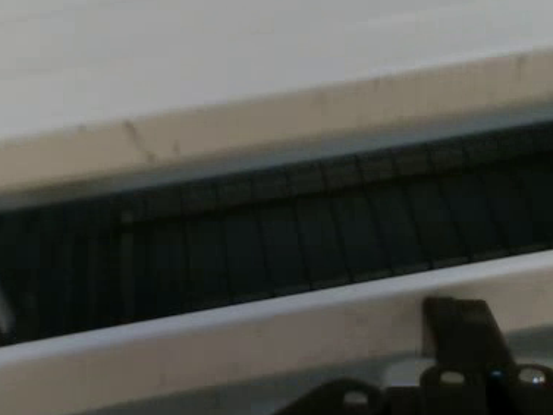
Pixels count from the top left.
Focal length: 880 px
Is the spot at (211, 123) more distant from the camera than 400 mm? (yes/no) no
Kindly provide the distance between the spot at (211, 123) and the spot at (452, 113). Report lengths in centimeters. 6.3 cm
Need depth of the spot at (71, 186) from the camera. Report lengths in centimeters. 23.7 cm
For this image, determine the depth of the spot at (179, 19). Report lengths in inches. 9.7 in
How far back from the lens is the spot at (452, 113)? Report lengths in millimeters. 232 mm
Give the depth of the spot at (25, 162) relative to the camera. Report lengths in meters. 0.227 m
